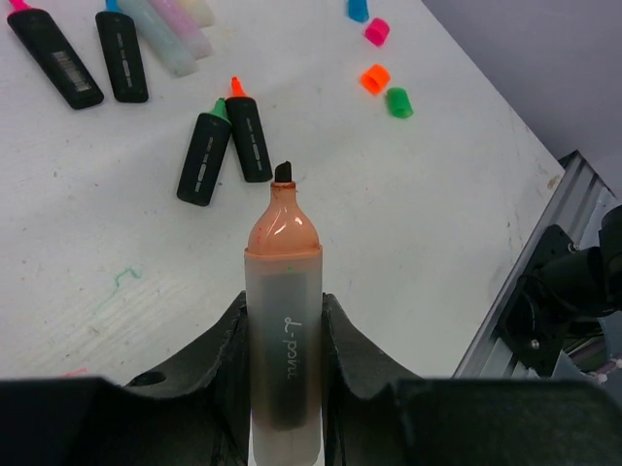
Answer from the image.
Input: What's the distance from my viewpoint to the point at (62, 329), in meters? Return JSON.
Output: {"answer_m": 0.214}
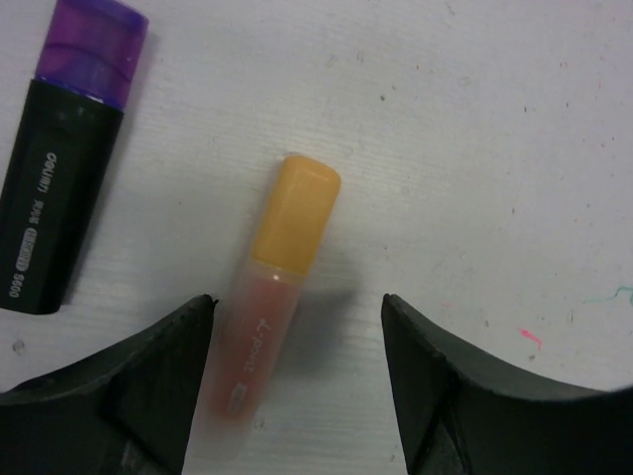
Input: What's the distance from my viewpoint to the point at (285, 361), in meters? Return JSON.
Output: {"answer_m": 0.161}
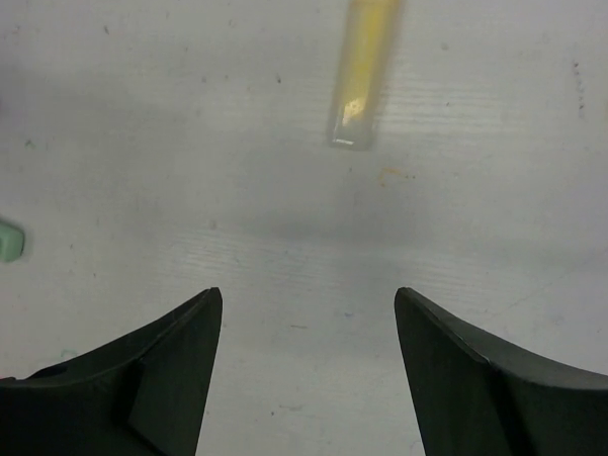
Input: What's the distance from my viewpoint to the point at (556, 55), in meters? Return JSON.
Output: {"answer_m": 0.197}
